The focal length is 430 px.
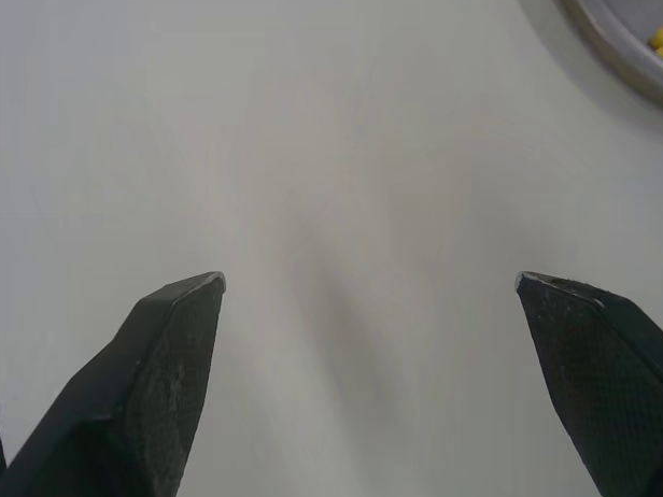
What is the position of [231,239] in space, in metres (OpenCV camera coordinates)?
(-0.043, -0.004, 0.188)

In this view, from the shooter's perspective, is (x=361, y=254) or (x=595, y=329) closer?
(x=595, y=329)

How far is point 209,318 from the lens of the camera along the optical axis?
9.2cm

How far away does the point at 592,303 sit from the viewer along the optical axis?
0.243 feet

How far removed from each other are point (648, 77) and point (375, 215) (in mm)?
116

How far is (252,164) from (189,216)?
37 mm

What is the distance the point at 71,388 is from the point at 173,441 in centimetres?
1.8

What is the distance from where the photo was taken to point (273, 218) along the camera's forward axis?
18.7cm

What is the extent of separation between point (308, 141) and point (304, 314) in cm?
7.7

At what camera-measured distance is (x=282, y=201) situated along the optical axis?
0.188 m

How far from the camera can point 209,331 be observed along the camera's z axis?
0.092 metres

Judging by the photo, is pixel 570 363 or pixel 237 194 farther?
pixel 237 194

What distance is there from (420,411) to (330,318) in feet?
0.163

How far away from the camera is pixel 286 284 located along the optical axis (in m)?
0.181

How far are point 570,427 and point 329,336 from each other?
0.347 feet

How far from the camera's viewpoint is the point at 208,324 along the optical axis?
91mm

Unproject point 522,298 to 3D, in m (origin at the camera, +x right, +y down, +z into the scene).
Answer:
(0.045, 0.012, 0.100)

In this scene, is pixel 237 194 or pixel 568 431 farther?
pixel 237 194

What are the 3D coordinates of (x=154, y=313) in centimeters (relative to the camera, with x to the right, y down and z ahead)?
(-3.0, 1.1, 7.1)

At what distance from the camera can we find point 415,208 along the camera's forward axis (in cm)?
17.8

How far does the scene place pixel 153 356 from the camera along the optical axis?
63 mm
